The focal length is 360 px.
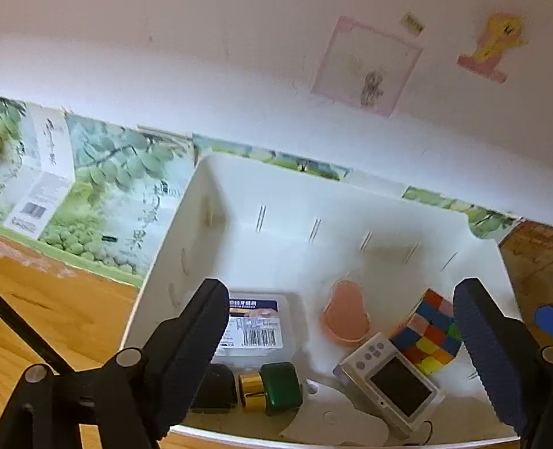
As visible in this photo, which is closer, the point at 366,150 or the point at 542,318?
the point at 542,318

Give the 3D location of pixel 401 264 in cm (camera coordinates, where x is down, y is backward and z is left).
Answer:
(4.8, -38.8, -14.1)

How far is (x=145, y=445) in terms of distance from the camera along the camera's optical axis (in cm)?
5.7

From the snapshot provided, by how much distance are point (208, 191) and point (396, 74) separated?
205 mm

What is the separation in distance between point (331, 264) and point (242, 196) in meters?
0.116

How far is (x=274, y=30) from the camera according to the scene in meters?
0.241

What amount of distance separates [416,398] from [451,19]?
0.307 metres

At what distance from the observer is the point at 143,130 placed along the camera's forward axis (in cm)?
31.2

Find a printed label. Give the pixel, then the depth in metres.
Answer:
[253, 325], 0.275 metres

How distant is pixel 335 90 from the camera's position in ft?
0.887

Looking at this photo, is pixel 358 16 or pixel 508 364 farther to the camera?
pixel 358 16

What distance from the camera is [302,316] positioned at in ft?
1.068

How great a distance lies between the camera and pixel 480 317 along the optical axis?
0.085 meters

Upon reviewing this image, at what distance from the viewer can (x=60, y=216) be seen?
340 mm

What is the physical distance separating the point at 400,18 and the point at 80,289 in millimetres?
356

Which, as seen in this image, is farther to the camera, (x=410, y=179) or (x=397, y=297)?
(x=397, y=297)

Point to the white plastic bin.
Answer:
(279, 203)

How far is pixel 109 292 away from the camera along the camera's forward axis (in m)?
0.302

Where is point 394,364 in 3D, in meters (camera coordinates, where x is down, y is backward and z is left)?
(0.124, -0.279, -0.097)
